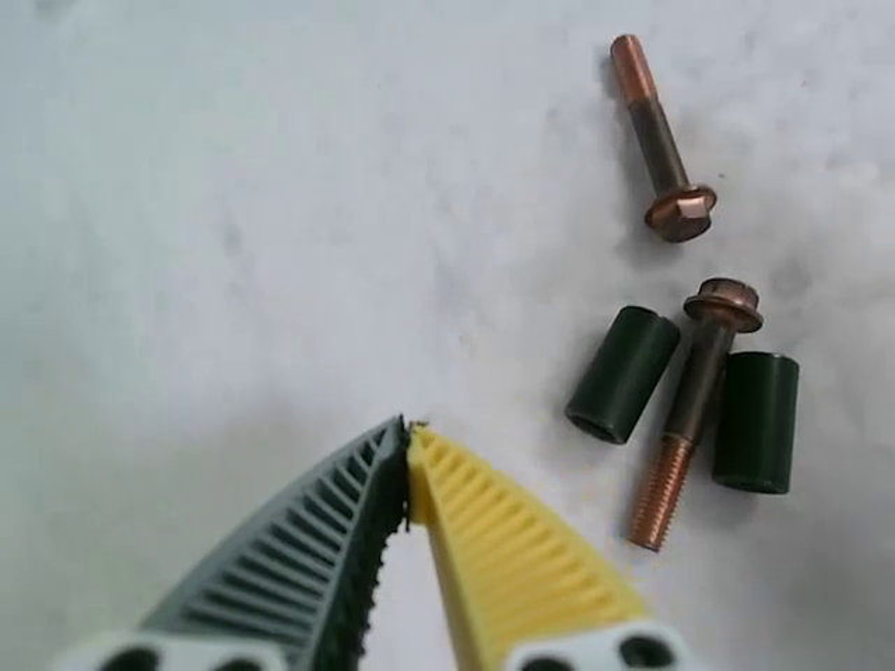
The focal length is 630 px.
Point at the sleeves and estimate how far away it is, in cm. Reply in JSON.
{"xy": [624, 372], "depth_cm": 16.4}
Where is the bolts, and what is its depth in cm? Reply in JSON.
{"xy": [663, 136], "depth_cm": 19.3}
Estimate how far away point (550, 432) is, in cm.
17.4
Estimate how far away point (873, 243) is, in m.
0.188
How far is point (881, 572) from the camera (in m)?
0.159
